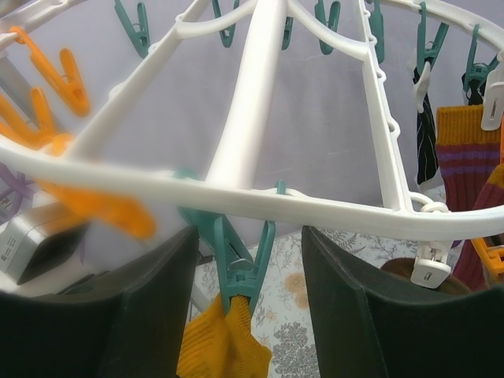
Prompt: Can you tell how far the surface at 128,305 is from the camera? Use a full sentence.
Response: The z-distance from the camera to the surface at 128,305 is 0.068 m.

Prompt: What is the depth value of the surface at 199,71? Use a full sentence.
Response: In this image, the depth of the surface at 199,71 is roughly 0.503 m.

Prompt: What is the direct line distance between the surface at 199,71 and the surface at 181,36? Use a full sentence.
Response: A string stretched from the surface at 199,71 to the surface at 181,36 would measure 0.268 m.

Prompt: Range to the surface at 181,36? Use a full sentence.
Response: Measured from the camera, the surface at 181,36 is 0.247 m away.

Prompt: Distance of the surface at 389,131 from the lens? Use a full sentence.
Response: The surface at 389,131 appears at a camera distance of 0.156 m.

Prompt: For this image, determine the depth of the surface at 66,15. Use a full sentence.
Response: Seen from the camera, the surface at 66,15 lies at a depth of 0.452 m.

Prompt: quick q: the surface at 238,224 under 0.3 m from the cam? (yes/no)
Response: no

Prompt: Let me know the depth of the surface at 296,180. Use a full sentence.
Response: In this image, the depth of the surface at 296,180 is roughly 0.636 m.

